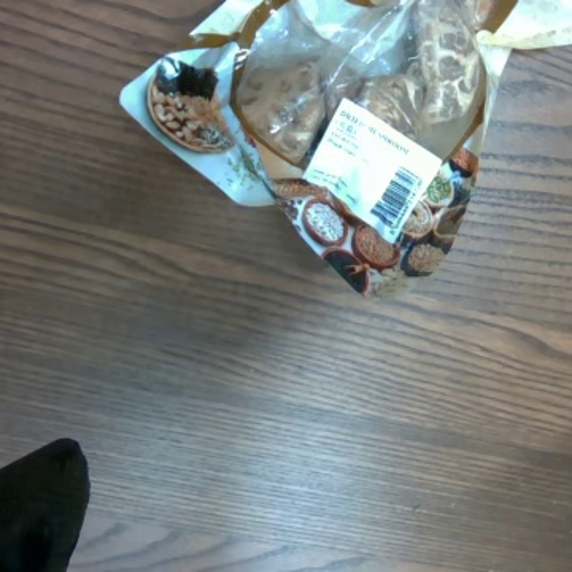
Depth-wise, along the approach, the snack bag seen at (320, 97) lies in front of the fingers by 5 in.
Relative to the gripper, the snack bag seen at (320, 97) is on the left.
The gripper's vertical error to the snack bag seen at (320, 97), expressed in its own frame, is 2 in up.
